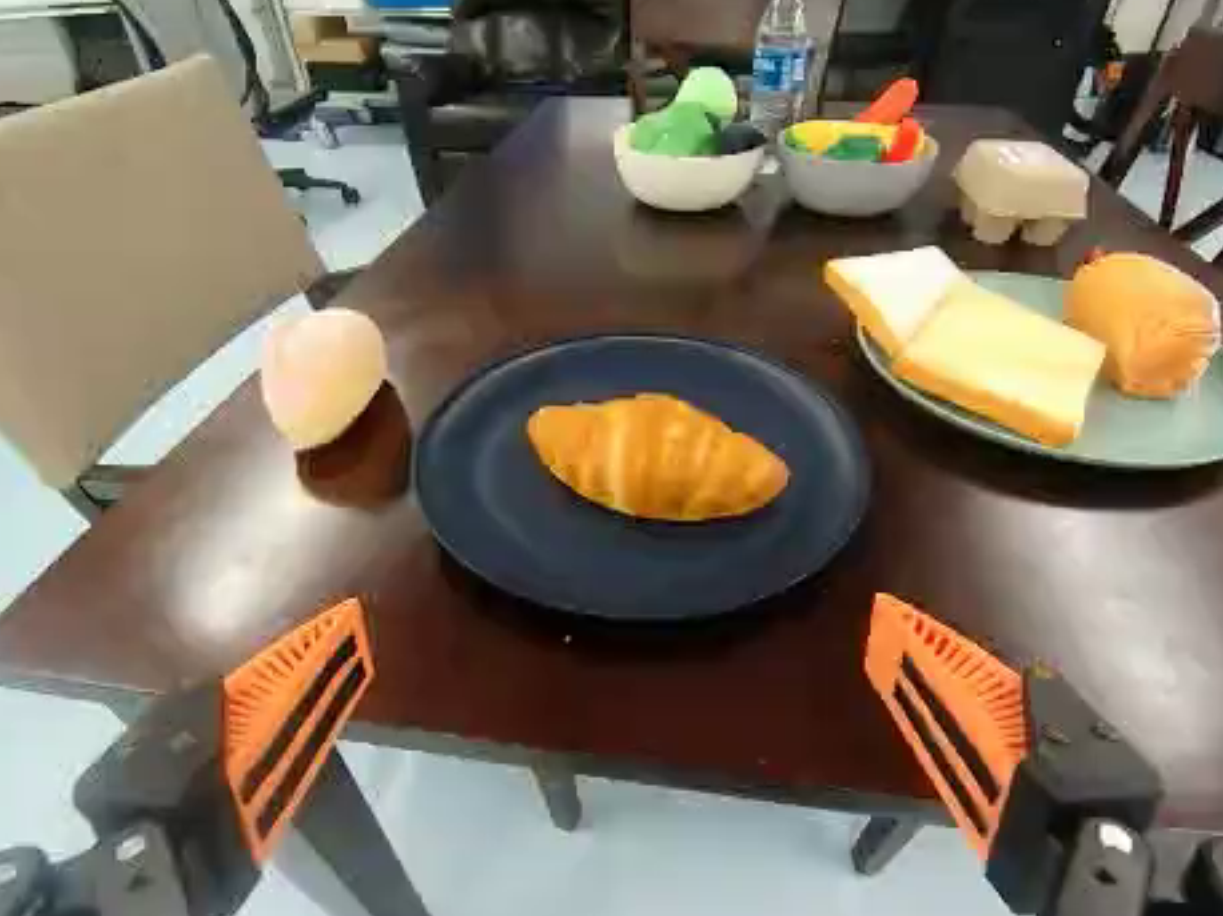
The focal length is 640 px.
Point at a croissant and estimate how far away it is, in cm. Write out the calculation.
Location: (663, 463)
Edge pixels: (538, 456), (775, 456)
Size in pixels = 775 − 538 = 237 px
True size ≈ 12.7 cm
Depth = focal length × true size ÷ size in pixels = 640 × 12.7 ÷ 237 = 34.3 cm
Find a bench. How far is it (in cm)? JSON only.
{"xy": [180, 564], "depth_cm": 31.9}
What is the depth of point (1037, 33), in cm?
260.7
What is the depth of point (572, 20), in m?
2.666
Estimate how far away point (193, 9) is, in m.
2.051
